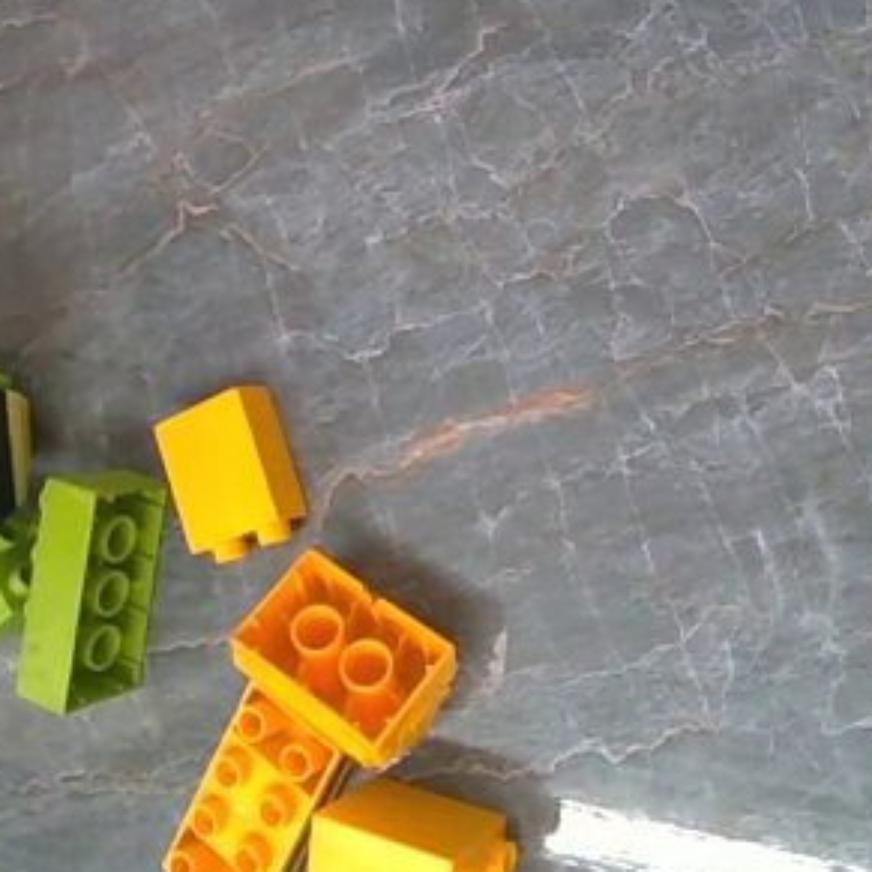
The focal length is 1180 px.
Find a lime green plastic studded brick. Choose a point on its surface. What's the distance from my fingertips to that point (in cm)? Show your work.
Where the fingertips would meet: pixel (403, 745), depth ≈ 9.3 cm
Lime green plastic studded brick: pixel (97, 552), depth ≈ 33.2 cm
Ahead = object depth − fingertip depth = 33.2 − 9.3 = 23.9 cm
Right of the fingertips ≈ -8.6 cm
Down from the fingertips ≈ 3.5 cm
Total distance = √(ahead² + right² + down²) = √(23.9² + (-8.6)² + 3.5²) = 25.6 cm
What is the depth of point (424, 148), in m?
0.313
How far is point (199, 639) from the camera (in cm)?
34.1
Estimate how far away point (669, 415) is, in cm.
27.8
